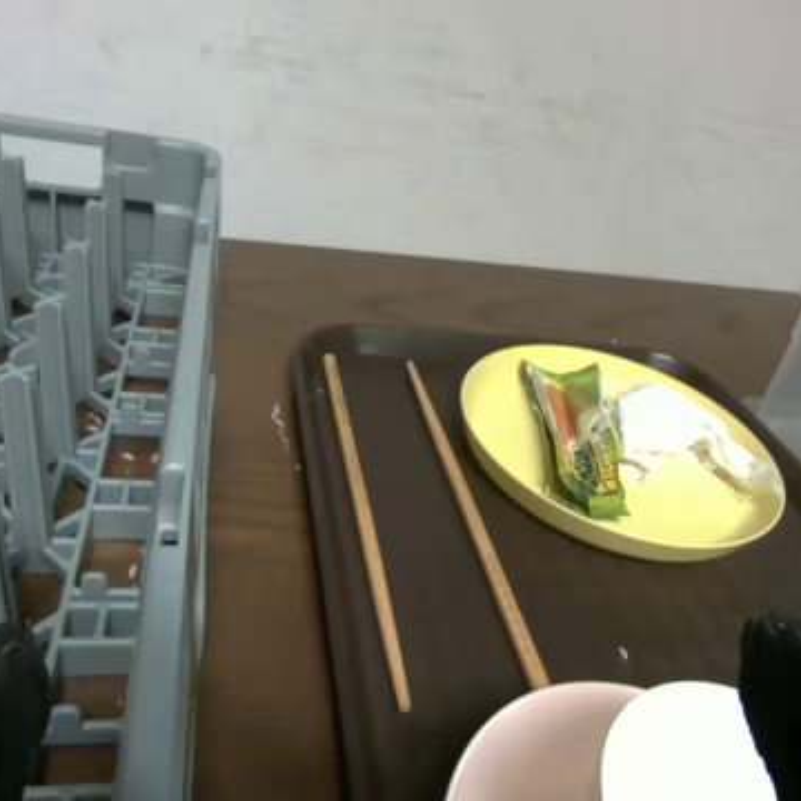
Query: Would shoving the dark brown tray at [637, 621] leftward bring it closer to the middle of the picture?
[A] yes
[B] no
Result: A
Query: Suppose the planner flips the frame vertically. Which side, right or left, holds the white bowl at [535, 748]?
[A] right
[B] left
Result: A
